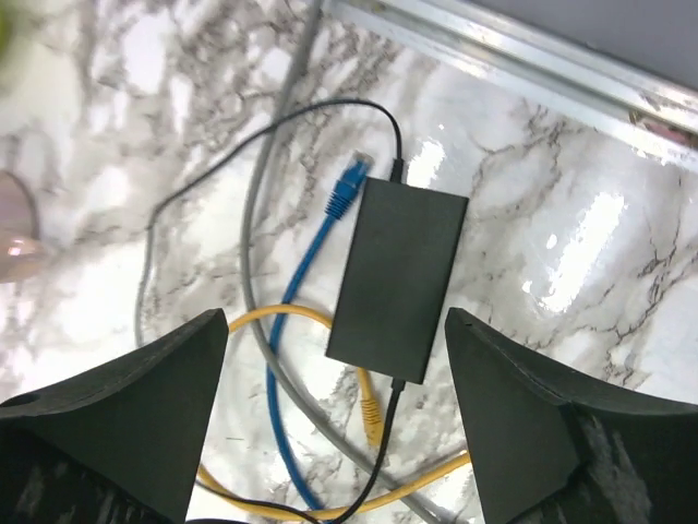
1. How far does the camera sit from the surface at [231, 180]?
29.2 cm
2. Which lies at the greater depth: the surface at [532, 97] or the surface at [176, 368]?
The surface at [532, 97]
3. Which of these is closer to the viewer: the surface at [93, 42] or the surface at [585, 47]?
The surface at [585, 47]
